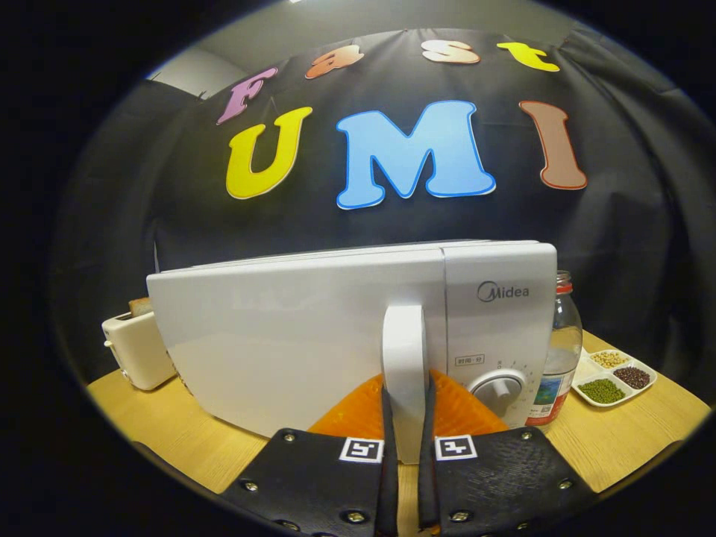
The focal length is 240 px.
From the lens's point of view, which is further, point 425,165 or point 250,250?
point 250,250

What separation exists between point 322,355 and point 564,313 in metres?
0.193

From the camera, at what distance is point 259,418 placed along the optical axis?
0.578 feet

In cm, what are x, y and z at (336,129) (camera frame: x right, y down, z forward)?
(-7.4, -39.9, 52.3)

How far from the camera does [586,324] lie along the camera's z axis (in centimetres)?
37.5

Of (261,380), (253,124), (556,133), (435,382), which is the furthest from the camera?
(253,124)

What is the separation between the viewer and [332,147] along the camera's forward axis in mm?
528

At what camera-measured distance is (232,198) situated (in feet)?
2.054

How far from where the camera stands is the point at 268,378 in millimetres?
160

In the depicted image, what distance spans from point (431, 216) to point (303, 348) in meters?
0.411

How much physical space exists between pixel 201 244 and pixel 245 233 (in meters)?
0.219

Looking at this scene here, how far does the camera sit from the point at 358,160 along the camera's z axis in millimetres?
508

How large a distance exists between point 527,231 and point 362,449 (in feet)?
1.712

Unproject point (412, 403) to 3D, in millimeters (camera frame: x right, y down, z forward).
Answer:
(24, 79, 104)

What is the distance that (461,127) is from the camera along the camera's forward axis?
425mm

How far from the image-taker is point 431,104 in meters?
0.443

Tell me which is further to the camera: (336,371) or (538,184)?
(538,184)

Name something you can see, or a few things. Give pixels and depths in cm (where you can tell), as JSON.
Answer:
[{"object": "microwave", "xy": [342, 328], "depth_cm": 13.9}, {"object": "bench", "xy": [626, 436]}]
